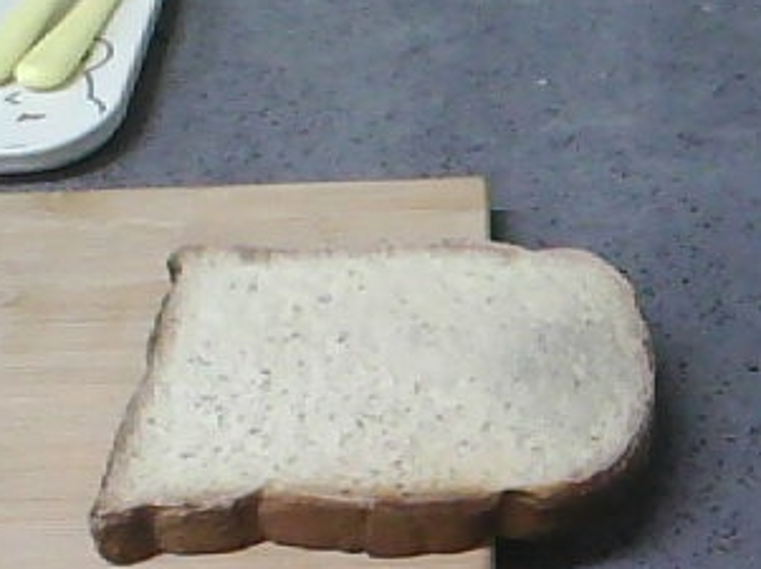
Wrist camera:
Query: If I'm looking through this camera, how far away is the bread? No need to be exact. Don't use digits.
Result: Three hundred twenty millimetres.
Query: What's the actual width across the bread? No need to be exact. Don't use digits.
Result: One hundred thirty-five millimetres.
